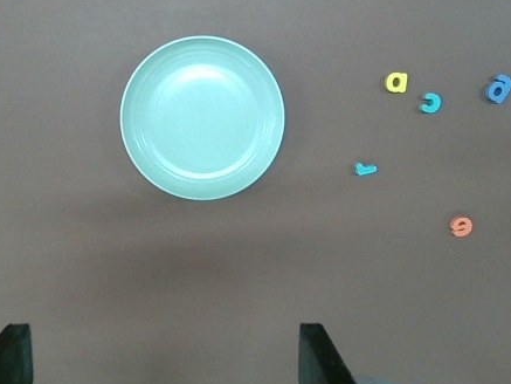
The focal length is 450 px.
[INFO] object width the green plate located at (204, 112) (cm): 19.5
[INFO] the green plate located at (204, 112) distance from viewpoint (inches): 22.1
